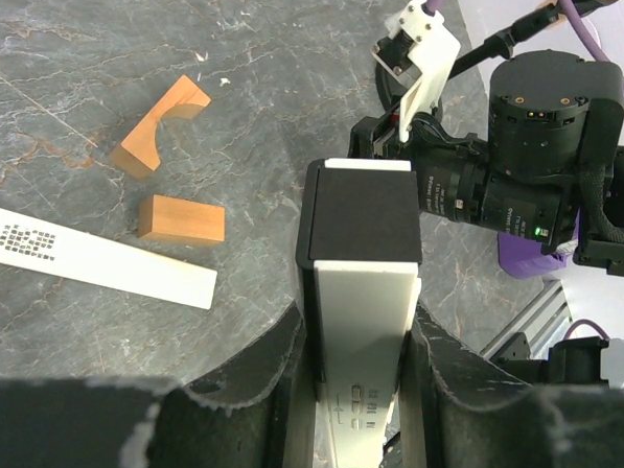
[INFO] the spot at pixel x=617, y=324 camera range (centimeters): 71.1
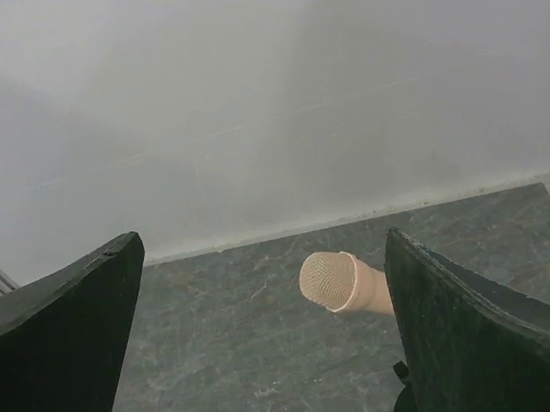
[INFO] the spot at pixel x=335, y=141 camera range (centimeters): 78.5
